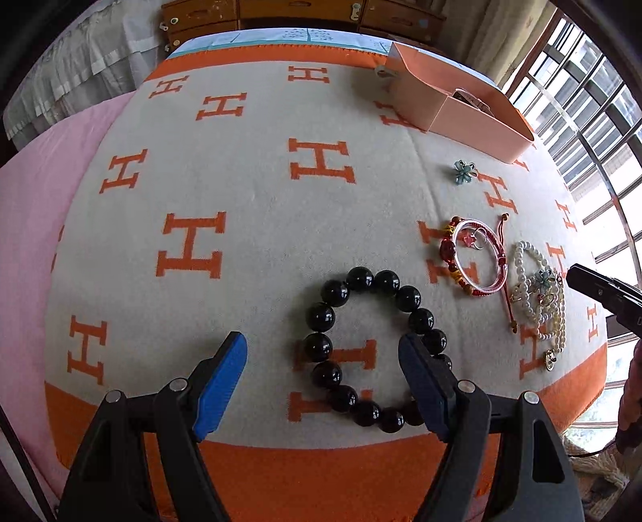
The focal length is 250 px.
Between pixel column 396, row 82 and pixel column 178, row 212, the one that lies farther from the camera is pixel column 396, row 82.
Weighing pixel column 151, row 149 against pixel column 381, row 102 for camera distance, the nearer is pixel column 151, row 149.
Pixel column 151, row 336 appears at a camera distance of 11.9 centimeters.
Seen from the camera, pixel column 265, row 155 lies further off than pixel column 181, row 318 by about 4.1 centimeters.
